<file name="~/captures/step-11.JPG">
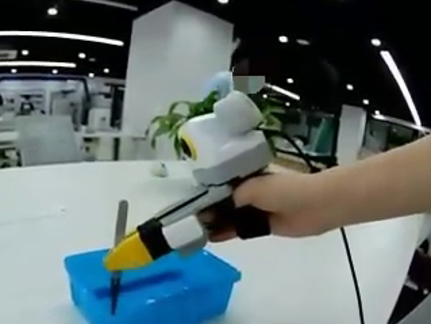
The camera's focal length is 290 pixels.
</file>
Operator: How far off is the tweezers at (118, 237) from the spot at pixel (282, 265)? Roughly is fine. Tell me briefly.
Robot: Approximately 1 foot.
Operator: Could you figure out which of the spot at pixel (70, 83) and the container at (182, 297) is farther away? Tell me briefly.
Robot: Probably the spot at pixel (70, 83).
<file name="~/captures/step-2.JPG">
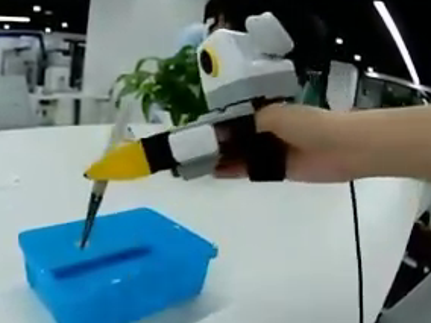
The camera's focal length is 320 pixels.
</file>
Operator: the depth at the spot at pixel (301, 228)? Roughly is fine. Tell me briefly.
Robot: Estimated at 2 feet.
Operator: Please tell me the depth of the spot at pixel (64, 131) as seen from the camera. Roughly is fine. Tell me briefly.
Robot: It's about 3 feet away.
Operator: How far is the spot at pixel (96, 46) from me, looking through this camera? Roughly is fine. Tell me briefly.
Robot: Around 11 feet.
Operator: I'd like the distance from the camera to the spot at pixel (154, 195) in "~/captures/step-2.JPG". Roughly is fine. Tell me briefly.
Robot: Roughly 2 feet from the viewpoint.
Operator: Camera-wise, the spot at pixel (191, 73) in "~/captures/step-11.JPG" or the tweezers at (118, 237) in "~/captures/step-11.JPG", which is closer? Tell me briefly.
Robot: The closer one is the tweezers at (118, 237) in "~/captures/step-11.JPG".
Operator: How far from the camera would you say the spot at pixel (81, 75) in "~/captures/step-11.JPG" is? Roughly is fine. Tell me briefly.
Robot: Its depth is about 15 feet.
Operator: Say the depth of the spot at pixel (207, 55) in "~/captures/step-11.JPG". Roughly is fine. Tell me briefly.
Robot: 11 feet from the camera.
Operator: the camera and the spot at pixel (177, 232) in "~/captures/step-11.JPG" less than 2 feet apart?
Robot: Yes
